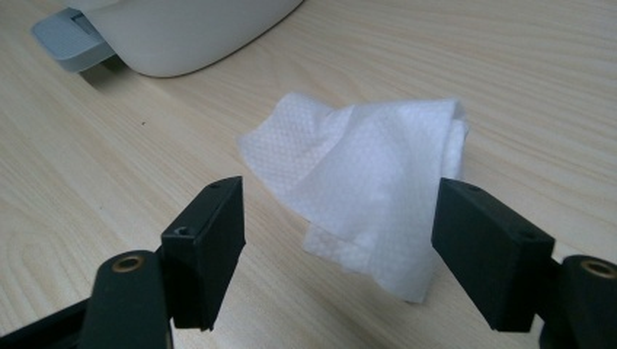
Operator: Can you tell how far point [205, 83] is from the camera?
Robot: Roughly 215 mm.
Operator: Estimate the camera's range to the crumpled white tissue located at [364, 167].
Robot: 146 mm from the camera.
